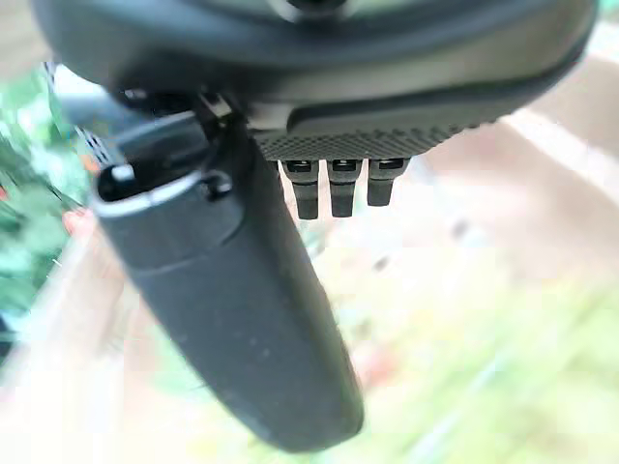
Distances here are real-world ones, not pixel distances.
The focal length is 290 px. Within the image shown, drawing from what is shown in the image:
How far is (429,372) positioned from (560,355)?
65 millimetres

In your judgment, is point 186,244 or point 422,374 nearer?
point 186,244

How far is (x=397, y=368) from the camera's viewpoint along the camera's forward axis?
18.2 centimetres

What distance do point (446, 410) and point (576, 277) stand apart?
0.113m

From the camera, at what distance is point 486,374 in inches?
6.18

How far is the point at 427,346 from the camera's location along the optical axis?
0.604 feet

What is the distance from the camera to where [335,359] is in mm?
88

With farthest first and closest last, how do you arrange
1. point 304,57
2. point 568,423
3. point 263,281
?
point 568,423, point 263,281, point 304,57

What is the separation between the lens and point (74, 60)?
0.044 m

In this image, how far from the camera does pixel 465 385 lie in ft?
0.516

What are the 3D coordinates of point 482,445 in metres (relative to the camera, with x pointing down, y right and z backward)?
(0.096, 0.082, -0.135)

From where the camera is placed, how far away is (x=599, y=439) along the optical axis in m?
0.118

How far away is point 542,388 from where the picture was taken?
0.141 metres

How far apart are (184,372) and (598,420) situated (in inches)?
12.74

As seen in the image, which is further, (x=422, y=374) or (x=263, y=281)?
(x=422, y=374)

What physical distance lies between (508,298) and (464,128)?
0.164 metres

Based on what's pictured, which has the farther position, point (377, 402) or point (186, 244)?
point (377, 402)

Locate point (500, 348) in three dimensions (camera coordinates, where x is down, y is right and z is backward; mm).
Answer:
(61, 108, -163)

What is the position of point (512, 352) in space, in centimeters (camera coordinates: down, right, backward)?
(6.2, 11.2, -15.9)

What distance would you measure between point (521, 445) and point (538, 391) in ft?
0.090

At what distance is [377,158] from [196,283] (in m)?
0.071

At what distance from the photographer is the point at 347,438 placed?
109 mm

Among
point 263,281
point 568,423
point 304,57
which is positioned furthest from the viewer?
point 568,423
